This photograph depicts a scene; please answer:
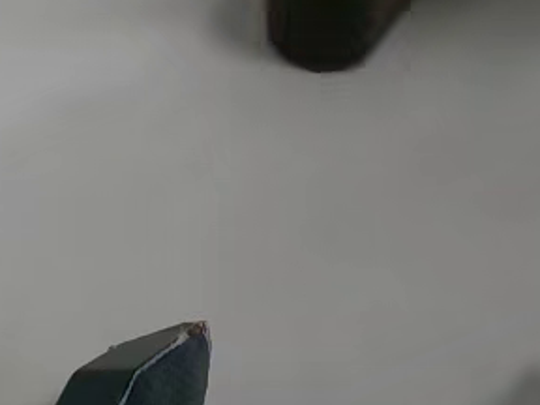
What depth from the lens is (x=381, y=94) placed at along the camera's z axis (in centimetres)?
16.3

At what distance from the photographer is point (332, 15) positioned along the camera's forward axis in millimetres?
158

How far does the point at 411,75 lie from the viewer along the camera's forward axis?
0.549ft

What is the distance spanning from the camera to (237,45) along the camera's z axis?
0.571 feet

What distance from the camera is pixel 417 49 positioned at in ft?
0.57

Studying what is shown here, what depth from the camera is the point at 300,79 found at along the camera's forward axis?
0.548 feet

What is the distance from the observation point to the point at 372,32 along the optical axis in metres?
0.17
